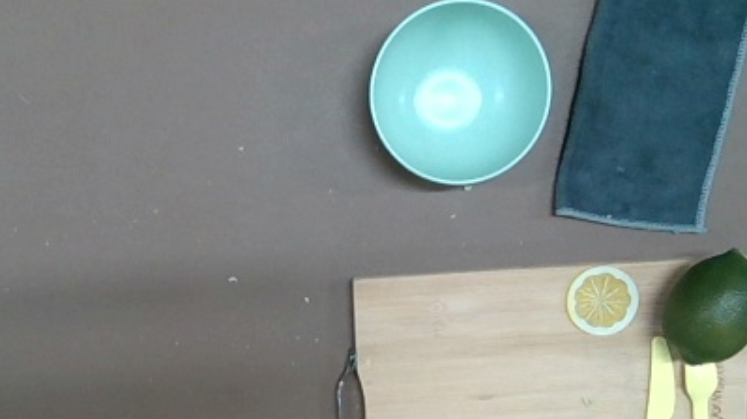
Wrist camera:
I'm wondering whether the green bowl is less wide than 200 mm. Answer in JSON.
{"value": true}

Teleop here, how wide is the lemon slice so I can set the jaws in mm? Answer in JSON.
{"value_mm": 59}

Distance of the green bowl from the lens in mm? Answer in JSON.
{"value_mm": 572}

Give the depth of the lemon slice relative to the camera. (Unit: mm) Answer in JSON.
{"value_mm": 595}

